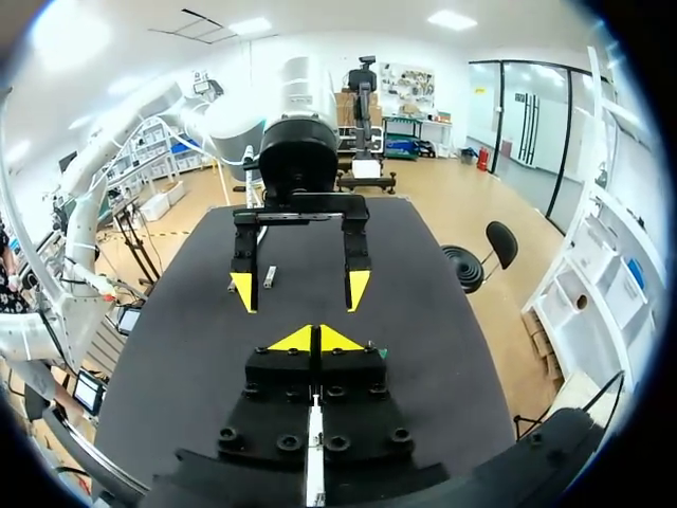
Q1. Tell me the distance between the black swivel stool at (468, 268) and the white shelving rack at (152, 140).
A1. Straight line: 5811 mm.

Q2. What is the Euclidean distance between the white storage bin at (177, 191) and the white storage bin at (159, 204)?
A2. approx 439 mm

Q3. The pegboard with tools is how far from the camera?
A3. 2959 mm, roughly.

